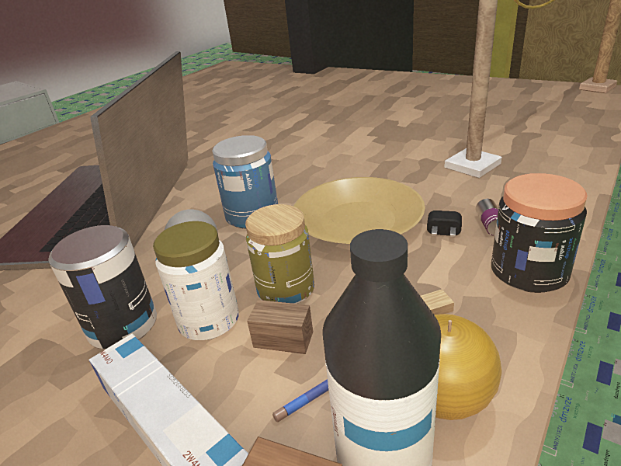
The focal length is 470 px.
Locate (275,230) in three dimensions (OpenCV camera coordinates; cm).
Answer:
(-3.4, -0.3, 46.5)

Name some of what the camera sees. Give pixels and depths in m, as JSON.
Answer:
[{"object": "battery", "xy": [487, 214], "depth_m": 0.587}, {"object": "jar", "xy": [196, 279], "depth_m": 0.436}, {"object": "plug", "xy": [444, 223], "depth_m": 0.588}, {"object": "plate", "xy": [359, 208], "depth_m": 0.668}]

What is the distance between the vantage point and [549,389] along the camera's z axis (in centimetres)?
39.5

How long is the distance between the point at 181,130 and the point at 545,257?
23.73 inches

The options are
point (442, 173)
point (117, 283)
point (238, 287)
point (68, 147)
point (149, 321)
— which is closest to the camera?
point (117, 283)

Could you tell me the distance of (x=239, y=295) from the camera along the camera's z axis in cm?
53.9

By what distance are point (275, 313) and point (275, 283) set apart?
1.73 inches

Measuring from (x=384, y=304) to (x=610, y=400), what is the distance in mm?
1354

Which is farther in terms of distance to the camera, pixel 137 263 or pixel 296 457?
pixel 137 263

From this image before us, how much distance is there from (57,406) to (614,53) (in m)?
1.97

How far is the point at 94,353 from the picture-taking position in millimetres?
483

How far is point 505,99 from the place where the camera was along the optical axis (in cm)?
100.0

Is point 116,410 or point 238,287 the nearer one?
point 116,410

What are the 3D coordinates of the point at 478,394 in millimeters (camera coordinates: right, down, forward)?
(122, 117, 342)

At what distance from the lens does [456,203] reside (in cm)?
66.3

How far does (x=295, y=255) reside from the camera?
18.81 inches

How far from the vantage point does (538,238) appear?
45.4 centimetres

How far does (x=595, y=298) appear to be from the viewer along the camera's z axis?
5.265ft
